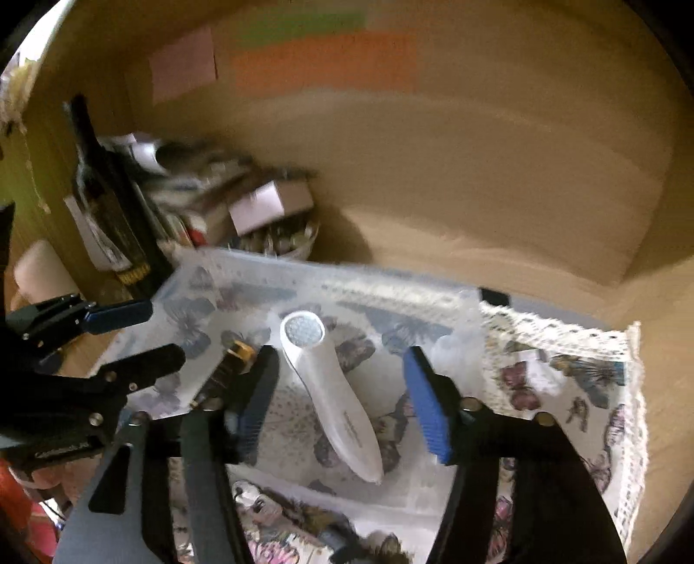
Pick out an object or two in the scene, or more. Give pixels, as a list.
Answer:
- dark bottle (108, 195)
- butterfly-print cloth (564, 382)
- clear plastic box (303, 269)

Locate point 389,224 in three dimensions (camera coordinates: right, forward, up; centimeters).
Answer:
(5.9, 31.0, 7.5)

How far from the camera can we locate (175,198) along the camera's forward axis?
0.769ft

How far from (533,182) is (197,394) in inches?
14.85

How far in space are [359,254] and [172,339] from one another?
255 mm

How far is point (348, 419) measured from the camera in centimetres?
16.9

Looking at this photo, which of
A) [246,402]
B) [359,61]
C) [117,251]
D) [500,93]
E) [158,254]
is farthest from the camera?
[158,254]

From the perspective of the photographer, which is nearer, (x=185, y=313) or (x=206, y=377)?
(x=206, y=377)

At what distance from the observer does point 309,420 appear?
0.192 meters

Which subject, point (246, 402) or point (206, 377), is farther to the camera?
point (206, 377)

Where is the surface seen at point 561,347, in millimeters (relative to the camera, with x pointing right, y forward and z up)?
(237, 209, -64)

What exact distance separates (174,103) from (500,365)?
1.736ft

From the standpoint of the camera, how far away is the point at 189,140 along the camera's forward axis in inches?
10.18

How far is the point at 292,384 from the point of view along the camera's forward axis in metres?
0.215

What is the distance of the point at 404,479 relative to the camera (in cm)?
15.5

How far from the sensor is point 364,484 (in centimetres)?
15.4

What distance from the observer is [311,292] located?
28.8cm

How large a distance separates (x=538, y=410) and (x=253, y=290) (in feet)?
1.045
